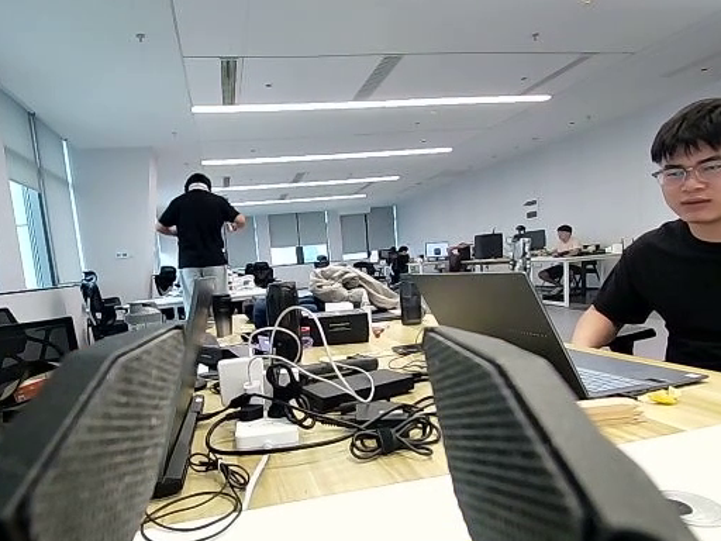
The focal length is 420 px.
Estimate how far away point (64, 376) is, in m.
0.069
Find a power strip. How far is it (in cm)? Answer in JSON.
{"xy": [268, 433], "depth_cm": 60.8}
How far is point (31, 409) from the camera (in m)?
0.063
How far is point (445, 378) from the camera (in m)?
0.086
